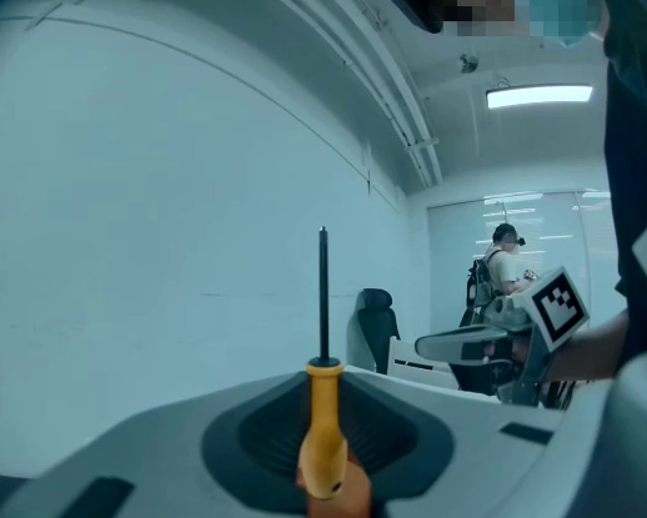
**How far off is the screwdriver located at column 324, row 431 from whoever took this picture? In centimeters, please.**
8.5 cm

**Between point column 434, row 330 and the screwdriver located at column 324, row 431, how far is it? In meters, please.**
2.777 m

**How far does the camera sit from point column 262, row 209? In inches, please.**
32.3 in

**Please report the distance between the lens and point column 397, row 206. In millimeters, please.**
2359 mm

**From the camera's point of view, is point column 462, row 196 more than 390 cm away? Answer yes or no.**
no

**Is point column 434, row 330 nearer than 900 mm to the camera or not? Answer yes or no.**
no

